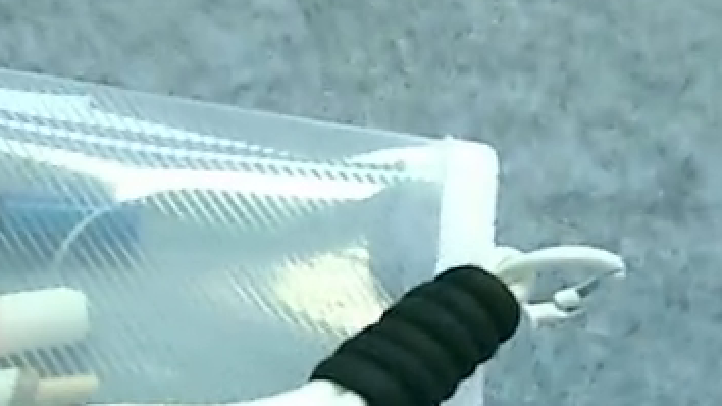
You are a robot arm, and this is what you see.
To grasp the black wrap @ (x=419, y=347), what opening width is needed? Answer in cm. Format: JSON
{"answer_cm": 1.7}
